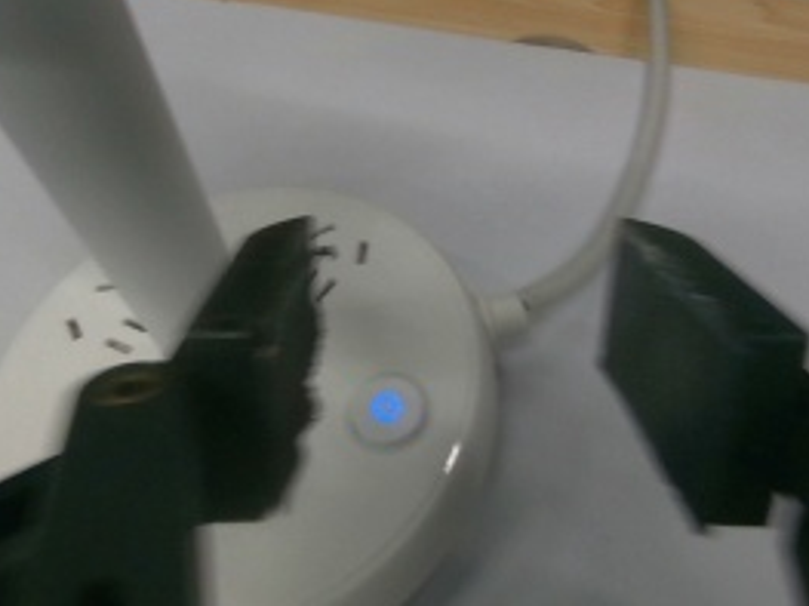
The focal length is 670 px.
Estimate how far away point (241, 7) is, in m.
0.320
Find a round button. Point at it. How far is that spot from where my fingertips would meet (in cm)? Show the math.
Where the fingertips would meet: at (448, 275), depth ≈ 11.2 cm
Round button: at (386, 413), depth ≈ 14.0 cm
Ahead = object depth - fingertip depth = 14.0 - 11.2 = 2.8 cm
Right of the fingertips ≈ -1.1 cm
Down from the fingertips ≈ 3.1 cm
Straight-line distance = √(ahead² + right² + down²) = √(2.8² + (-1.1)² + 3.1²) = 4.3 cm
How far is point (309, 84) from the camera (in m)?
0.272
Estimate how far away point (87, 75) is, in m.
0.088
